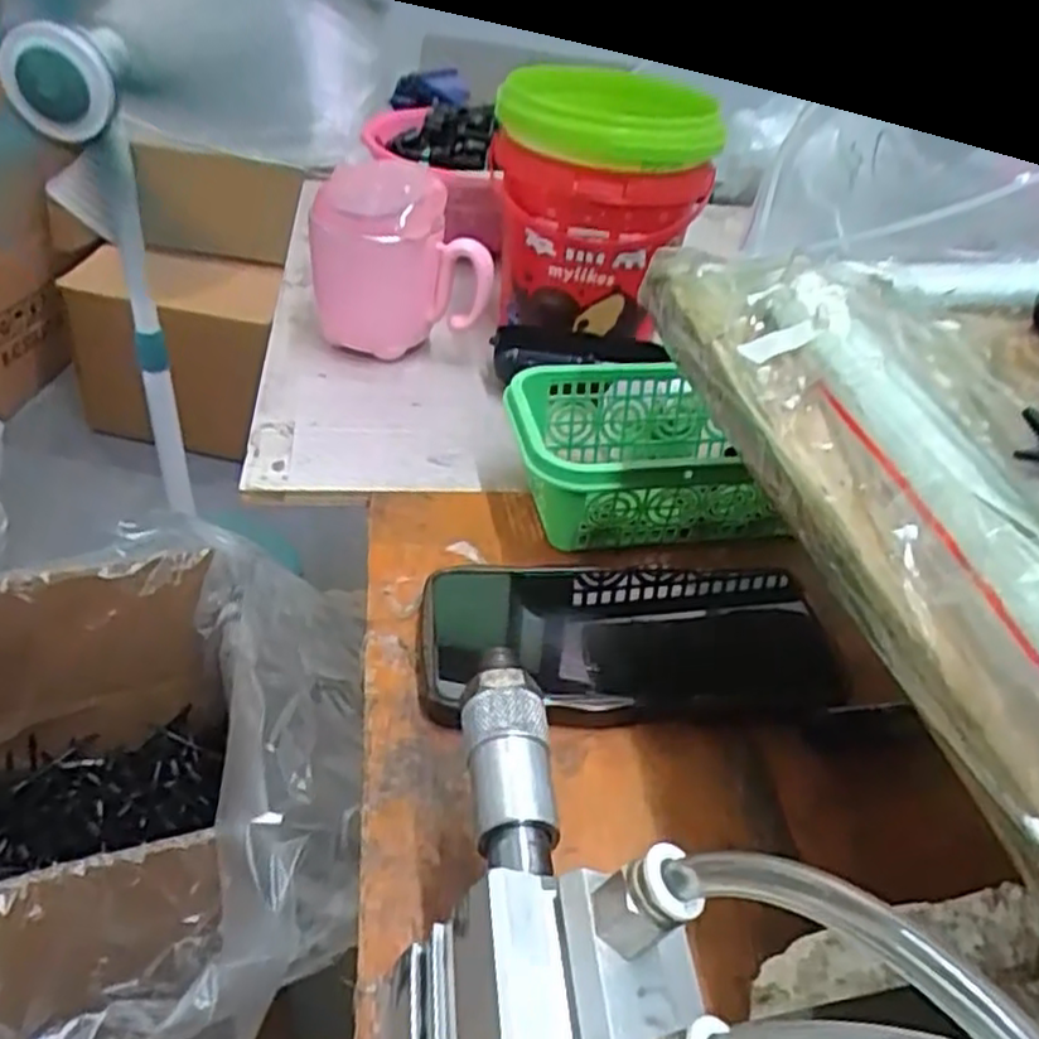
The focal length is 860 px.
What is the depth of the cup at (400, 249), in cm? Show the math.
Endpoints: (396, 160), (396, 360)
True size ≈ 12.4 cm
Size in the image = 360 - 160 = 200 px
Distance from the camera = focal length × true size / size in the image = 860 × 12.4 / 200 = 53.3 cm
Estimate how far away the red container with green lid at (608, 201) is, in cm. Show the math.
Endpoints: (613, 68), (613, 337)
True size ≈ 16.4 cm
Size in the image = 337 - 68 = 269 px
Distance from the camera = focal length × true size / size in the image = 860 × 16.4 / 269 = 52.4 cm
